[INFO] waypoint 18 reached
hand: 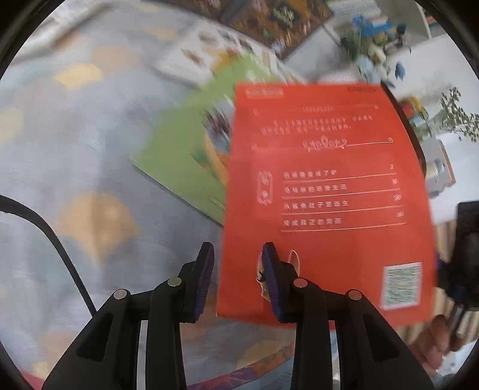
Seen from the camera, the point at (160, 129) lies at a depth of 0.137 m.
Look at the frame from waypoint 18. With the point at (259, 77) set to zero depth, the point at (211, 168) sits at -0.054 m.
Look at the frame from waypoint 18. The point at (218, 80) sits 0.167 m from the camera.
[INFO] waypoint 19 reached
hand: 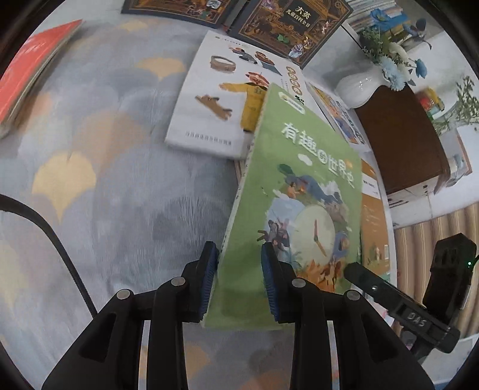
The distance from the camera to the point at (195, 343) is 0.096 m.
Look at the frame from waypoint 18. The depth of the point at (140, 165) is 0.121 m.
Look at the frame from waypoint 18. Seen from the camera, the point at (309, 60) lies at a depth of 0.428 m.
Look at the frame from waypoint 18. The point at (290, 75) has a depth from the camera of 0.330 m.
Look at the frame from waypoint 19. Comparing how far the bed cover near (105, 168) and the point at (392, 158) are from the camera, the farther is the point at (392, 158).
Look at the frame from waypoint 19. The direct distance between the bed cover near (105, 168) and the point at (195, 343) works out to 0.133 m.
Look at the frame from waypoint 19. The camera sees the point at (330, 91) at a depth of 0.380 m.
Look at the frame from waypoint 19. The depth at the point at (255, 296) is 0.116 m.
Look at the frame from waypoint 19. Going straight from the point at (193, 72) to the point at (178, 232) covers 0.154 m.
